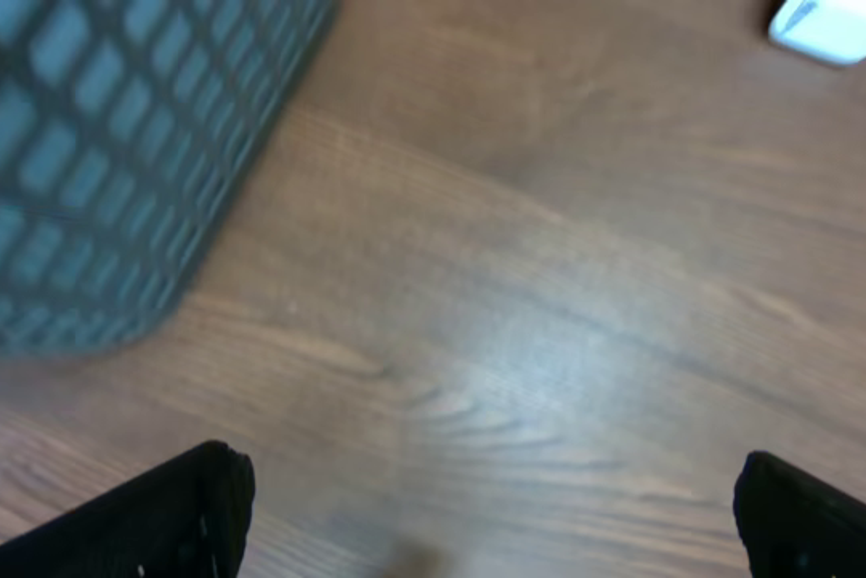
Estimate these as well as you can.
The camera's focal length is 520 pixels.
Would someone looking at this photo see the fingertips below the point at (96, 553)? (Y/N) N.
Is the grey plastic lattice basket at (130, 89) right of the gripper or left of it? left
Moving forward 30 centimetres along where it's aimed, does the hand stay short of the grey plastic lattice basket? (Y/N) N.
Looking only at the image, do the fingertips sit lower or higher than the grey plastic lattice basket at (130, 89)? Lower.
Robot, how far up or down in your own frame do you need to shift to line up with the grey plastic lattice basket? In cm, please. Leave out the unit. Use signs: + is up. 5.3
